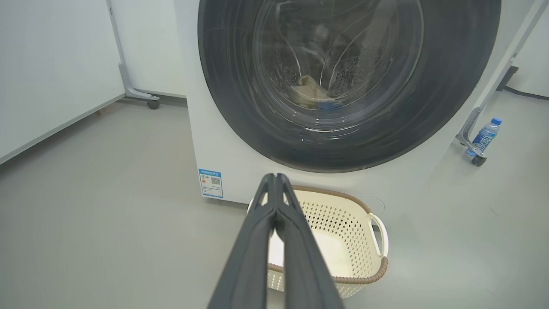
extra camera distance pixel (168,171) compared to pixel (296,74) (inches) = 12.1
the caster near (152,103) z distance from camera (inches) = 45.7
viewer distance to pixel (378,150) (inches) = 16.7
